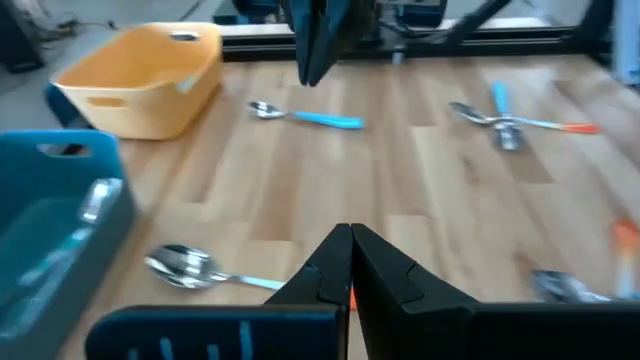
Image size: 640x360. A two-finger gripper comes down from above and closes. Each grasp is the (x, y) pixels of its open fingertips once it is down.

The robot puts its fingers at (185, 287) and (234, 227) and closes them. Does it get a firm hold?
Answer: No

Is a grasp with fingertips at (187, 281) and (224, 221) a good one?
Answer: No

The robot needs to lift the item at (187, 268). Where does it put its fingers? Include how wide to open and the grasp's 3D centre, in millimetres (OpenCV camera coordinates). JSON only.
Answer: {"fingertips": [[168, 300], [200, 245]], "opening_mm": 52, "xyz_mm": [-112, 72, 264]}

